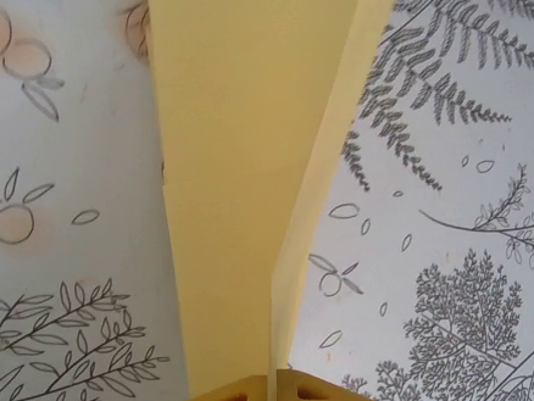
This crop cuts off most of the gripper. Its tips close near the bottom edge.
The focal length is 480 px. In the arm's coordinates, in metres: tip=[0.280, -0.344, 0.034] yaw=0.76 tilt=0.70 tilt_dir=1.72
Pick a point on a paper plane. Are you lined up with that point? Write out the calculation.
Paper plane: at (245, 168)
Going straight down, the gripper lands at: (224, 370)
Gap right in the picture ≈ 0.002 m
Gap up in the picture ≈ 0.049 m
Picture right, in the arm's axes = (cos(yaw), sin(yaw)) = (cos(0.76), sin(0.76)) = (0.725, 0.689)
Picture up, in the arm's axes = (-sin(yaw), cos(yaw)) = (-0.689, 0.725)
Move = gap right × picture right + gap up × picture up = 0.002 × (0.725, 0.689) + 0.049 × (-0.689, 0.725) = (-0.032, 0.037) m
Target = tip + move = (0.280, -0.344) + (-0.032, 0.037) = (0.248, -0.307) m
Distance to move = √((-0.032)² + 0.037²) = 0.049 m
Lined up (within 0.02 m)? 0.049 ≥ 0.02, so no
